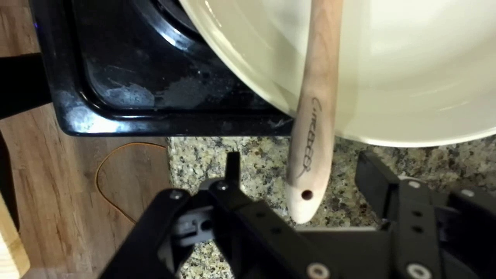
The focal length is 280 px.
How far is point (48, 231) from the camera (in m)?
1.388
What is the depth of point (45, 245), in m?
1.417
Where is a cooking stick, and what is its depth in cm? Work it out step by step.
Pixel: (312, 133)
Opposite edges: (297, 108), (335, 113)
Size in the image = √((335 − 297)² + (113 − 108)²) = 38 px
Physical size ≈ 1.9 cm
Depth = focal length × physical size / size in the image = 280 × 1.9 / 38 = 14.0 cm
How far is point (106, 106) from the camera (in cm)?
22.6
